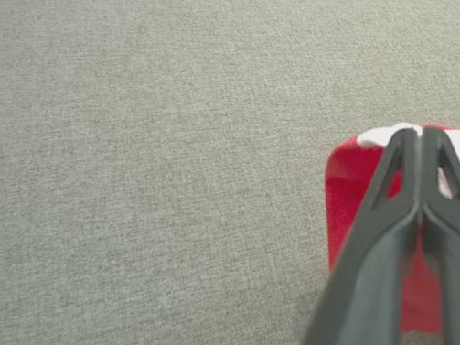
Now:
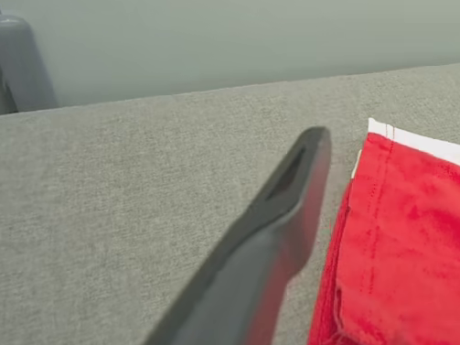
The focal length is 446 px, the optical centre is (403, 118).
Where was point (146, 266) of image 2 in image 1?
[178, 14]
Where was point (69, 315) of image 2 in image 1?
[127, 25]
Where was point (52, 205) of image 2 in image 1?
out of view
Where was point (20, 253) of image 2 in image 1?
out of view
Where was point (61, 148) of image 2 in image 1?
out of view
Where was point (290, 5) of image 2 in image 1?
out of view
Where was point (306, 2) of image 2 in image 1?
out of view
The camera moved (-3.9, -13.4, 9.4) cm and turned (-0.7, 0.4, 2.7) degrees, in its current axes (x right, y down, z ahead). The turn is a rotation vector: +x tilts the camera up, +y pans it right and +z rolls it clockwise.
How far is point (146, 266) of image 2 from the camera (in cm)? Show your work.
In image 1: (178, 14)
Lens distortion: too large to triangulate
Estimated depth ≈ 19.9 cm
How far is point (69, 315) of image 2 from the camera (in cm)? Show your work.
In image 1: (127, 25)
Lens distortion: too large to triangulate
Estimated depth ≈ 17.7 cm
